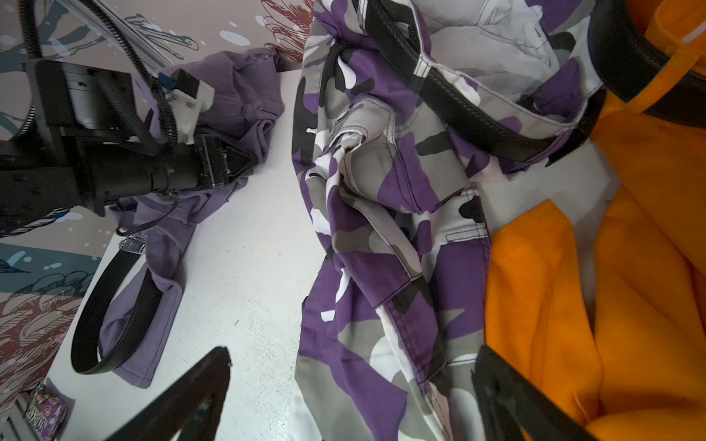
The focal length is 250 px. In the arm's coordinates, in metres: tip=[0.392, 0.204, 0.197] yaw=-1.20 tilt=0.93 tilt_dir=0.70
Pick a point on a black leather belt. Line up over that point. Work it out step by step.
Black leather belt: pixel (628, 61)
Going straight down, the gripper lands at: (409, 345)
Offset right in the picture ≈ 0.171 m
Offset up in the picture ≈ 0.170 m
Picture right, in the arm's axes = (cos(yaw), sin(yaw)) = (cos(-1.20), sin(-1.20)) = (0.362, -0.932)
Picture up, in the arm's axes = (-sin(yaw), cos(yaw)) = (0.932, 0.362)
Move = offset right × picture right + offset up × picture up = 0.171 × (0.362, -0.932) + 0.170 × (0.932, 0.362) = (0.220, -0.098) m
Target = tip + move = (0.392, 0.204) + (0.220, -0.098) = (0.612, 0.106) m
Distance to move = √(0.220² + (-0.098)²) = 0.241 m
Lined up before the move (within 0.02 m)? 0.241 ≥ 0.02, so no
